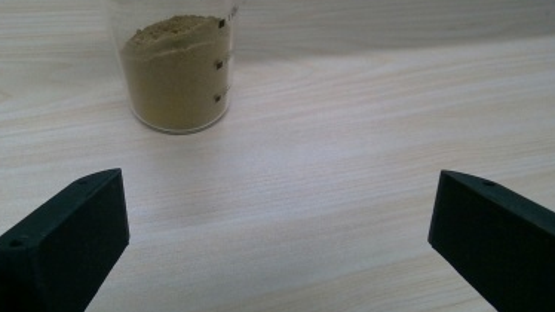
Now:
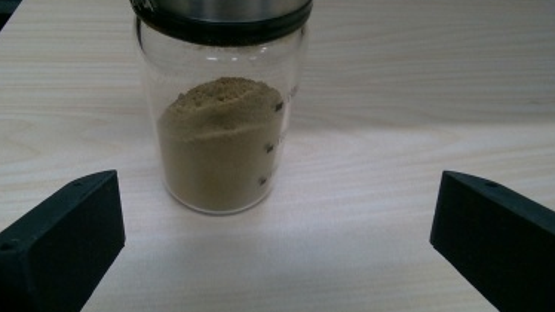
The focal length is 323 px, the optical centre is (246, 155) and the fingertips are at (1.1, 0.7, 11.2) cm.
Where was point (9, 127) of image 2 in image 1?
out of view
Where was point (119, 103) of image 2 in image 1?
[81, 48]
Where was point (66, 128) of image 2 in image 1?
[32, 73]
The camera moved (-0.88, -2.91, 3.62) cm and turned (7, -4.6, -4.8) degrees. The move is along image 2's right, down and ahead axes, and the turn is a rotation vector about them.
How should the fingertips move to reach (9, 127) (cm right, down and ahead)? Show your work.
Same point in image 1: out of view, so can't triangulate
Depth ≈ 27.0 cm
Right of the camera ≈ -20.1 cm
Down from the camera ≈ -2.4 cm
Offset = (right, down, depth) − fingertips = (-20.1, -2.4, 27.0) − (1.1, 0.7, 11.2) = (-21.2, -3.1, 15.8) cm
Would closing now pinch that exact spot? no
